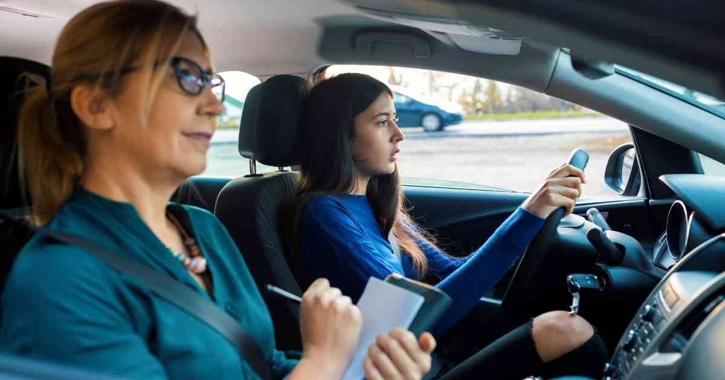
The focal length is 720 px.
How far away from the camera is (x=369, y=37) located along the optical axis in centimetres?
234

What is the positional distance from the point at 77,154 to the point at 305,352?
0.49 meters

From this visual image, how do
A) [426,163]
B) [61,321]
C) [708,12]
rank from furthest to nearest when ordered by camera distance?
1. [426,163]
2. [61,321]
3. [708,12]

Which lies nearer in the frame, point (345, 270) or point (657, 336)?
point (657, 336)

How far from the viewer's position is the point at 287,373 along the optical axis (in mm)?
1312

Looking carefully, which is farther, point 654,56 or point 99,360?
point 99,360

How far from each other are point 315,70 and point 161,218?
58.7 inches

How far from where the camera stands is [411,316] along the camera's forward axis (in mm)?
1109

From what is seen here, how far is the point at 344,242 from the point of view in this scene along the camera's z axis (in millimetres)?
1922

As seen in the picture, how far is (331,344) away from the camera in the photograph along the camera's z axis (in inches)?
45.5

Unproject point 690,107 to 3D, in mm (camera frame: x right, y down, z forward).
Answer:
(975, -247, 2123)

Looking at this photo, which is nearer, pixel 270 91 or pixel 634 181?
pixel 270 91

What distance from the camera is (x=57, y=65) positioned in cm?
112

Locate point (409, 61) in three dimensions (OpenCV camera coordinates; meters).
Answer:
(0.16, -0.43, 2.40)

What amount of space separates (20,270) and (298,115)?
1227 mm

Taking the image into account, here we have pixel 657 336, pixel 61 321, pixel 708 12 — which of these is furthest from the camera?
pixel 657 336

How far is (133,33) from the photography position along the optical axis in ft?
3.59

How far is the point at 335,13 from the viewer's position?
2.20 meters

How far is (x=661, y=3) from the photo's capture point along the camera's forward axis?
2.27 ft

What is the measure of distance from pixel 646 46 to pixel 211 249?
0.84 m

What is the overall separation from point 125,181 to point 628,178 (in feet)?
6.77

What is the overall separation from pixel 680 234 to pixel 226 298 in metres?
1.45

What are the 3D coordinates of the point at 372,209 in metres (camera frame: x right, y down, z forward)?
(0.03, 0.06, 2.27)
